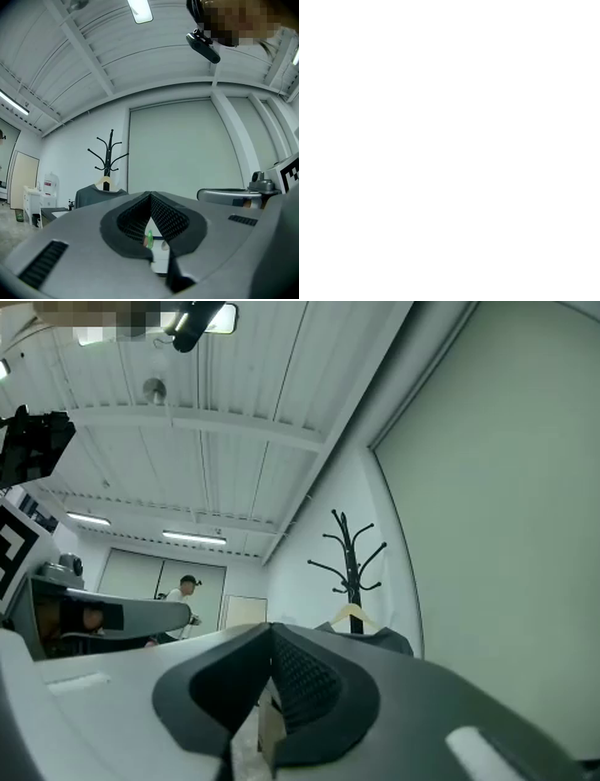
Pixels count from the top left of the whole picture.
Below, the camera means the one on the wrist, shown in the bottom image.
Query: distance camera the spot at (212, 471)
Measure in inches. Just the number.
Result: 84.9
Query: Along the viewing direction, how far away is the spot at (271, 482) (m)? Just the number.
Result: 2.422
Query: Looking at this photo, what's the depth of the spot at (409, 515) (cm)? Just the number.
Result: 113.5
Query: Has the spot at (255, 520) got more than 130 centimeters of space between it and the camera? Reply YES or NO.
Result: YES
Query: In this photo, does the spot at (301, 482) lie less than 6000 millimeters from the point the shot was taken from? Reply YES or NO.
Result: YES
